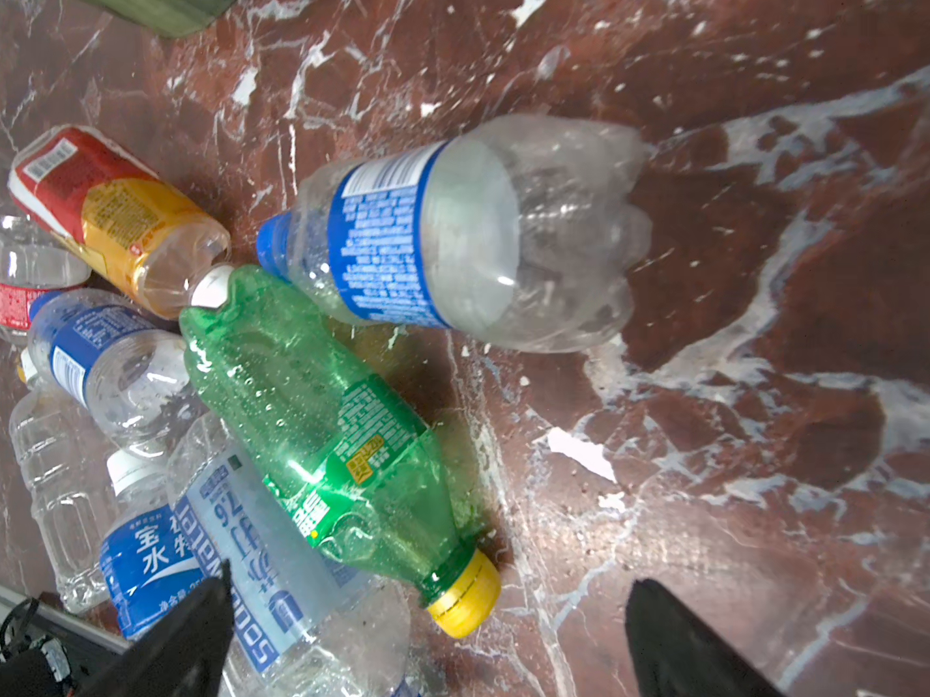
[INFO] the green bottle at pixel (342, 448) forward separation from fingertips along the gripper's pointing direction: 6.4 centimeters
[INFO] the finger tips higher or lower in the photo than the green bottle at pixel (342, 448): lower
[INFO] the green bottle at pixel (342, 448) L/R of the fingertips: left
